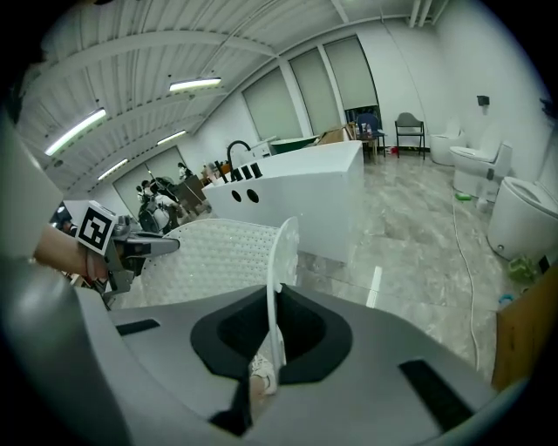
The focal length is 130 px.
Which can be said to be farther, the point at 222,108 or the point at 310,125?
the point at 222,108

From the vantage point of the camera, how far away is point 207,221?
25.9cm

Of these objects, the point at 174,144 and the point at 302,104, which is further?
the point at 174,144

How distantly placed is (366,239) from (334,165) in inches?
23.89

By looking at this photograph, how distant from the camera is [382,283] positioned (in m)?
0.557

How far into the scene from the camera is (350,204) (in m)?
0.523

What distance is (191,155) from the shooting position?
5.359 m

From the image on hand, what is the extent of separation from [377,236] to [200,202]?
2.983m

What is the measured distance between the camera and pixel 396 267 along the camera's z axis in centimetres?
58.1

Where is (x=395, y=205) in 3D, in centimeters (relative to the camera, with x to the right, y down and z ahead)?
(103.8, -13.8, 94.7)

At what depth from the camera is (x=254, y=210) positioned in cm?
96.6

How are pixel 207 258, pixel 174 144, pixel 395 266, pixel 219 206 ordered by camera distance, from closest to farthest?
pixel 207 258 < pixel 395 266 < pixel 219 206 < pixel 174 144

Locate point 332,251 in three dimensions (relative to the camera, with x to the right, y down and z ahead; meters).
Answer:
(0.321, 0.185, 0.746)

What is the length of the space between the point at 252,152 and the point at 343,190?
393.0cm

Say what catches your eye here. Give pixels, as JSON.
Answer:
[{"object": "chair", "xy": [408, 128]}]

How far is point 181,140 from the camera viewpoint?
15.650 feet

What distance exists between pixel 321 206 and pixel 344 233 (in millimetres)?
183

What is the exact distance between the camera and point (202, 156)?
5.773 m
